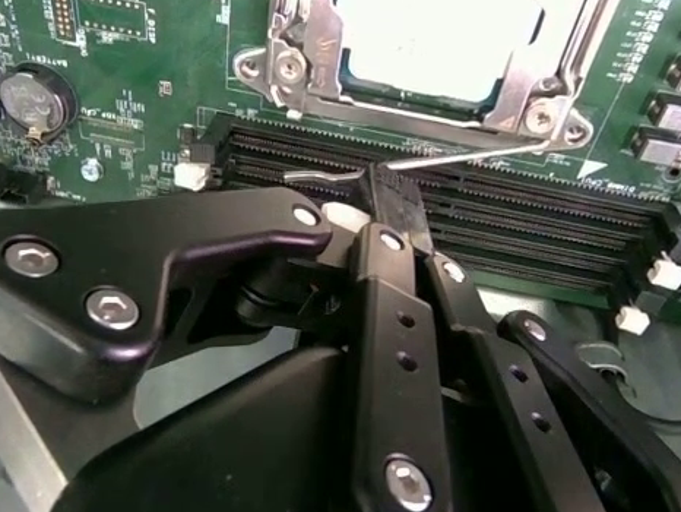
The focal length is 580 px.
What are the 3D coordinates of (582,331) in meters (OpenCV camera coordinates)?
(0.084, 0.026, 0.202)

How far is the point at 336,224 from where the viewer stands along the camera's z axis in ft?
0.418

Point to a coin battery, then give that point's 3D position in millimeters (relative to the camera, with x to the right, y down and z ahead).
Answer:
(35,104), at (-93, -46, 173)

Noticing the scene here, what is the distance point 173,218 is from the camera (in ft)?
0.311

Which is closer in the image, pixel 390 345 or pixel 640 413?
pixel 390 345

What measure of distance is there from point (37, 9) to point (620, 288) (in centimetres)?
19.6

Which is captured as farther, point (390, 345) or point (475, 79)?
point (475, 79)

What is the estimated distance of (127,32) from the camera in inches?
6.36

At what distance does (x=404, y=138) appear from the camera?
17.1 centimetres

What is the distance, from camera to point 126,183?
0.645 ft

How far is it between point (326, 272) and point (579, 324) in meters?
0.126

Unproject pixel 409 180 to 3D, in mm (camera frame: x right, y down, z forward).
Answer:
(19, -21, 160)

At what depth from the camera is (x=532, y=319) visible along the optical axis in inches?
4.79

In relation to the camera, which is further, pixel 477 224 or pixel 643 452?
pixel 477 224

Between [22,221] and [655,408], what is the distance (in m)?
0.183

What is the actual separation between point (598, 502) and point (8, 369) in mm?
77

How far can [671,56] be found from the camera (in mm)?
147

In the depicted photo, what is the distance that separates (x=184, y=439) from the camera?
0.219 ft
